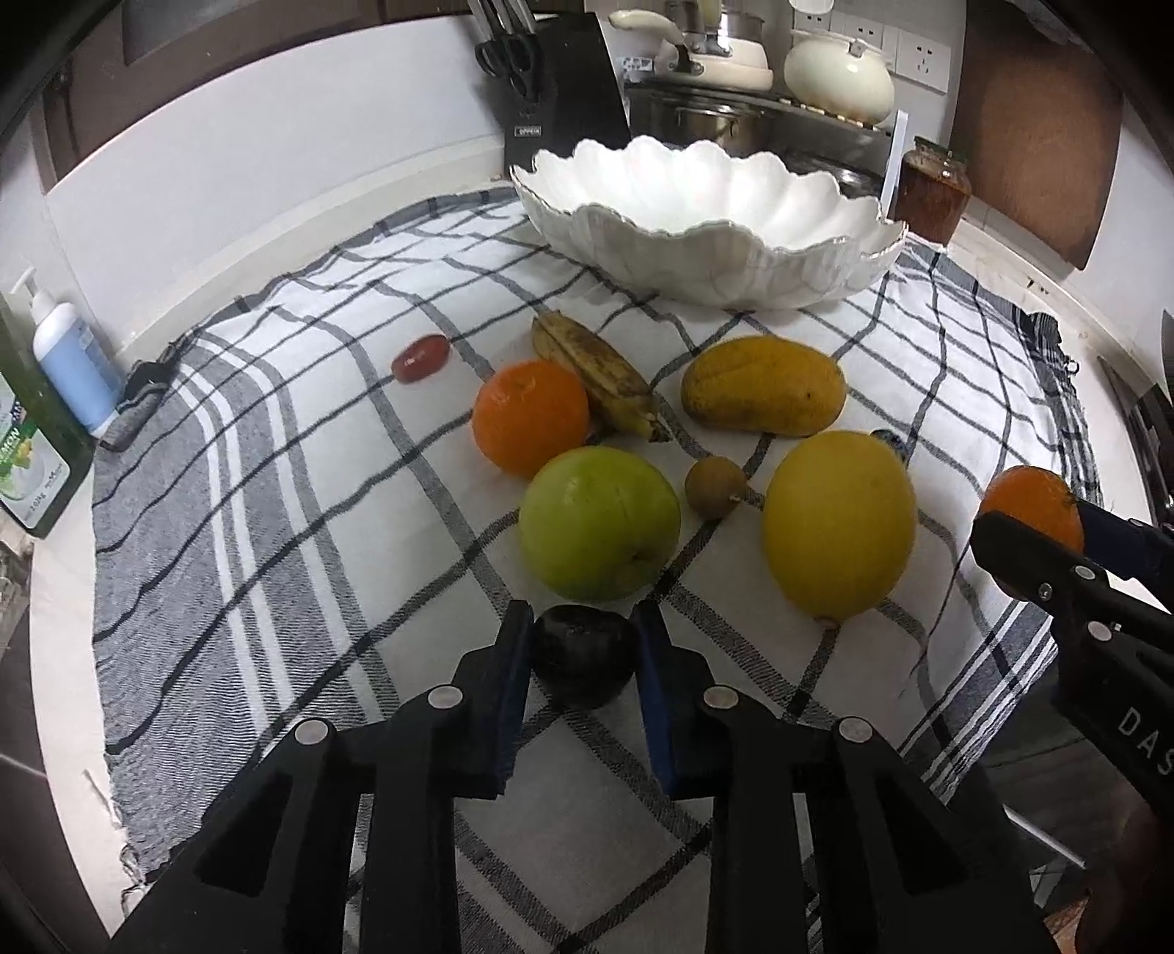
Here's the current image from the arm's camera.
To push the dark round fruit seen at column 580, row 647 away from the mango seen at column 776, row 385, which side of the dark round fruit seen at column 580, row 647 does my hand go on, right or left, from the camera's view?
Right
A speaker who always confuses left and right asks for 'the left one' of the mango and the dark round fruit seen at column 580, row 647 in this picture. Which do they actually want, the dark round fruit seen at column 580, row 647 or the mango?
The mango
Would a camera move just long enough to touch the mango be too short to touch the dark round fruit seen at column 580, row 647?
No
